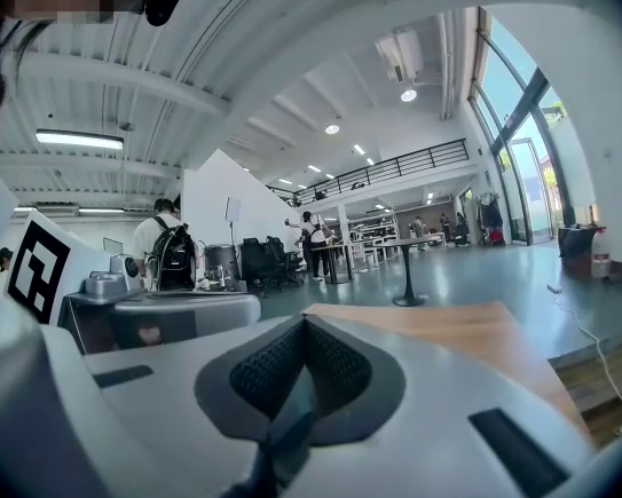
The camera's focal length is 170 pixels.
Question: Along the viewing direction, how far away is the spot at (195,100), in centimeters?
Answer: 116.7 centimetres

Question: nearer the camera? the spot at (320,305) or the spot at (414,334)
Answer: the spot at (414,334)

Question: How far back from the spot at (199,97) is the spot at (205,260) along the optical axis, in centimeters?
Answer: 162.3 centimetres

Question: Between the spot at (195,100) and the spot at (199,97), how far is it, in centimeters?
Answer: 6.8 centimetres

